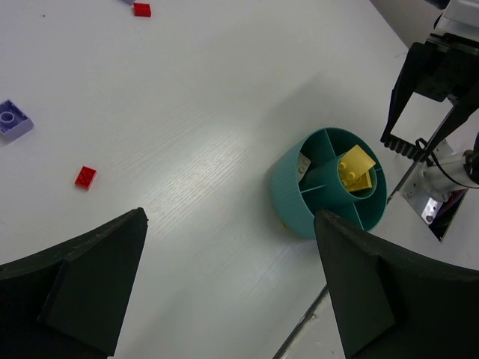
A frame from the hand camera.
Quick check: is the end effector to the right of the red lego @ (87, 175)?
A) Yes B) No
A
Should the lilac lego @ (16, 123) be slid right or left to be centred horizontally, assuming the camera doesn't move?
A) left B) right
B
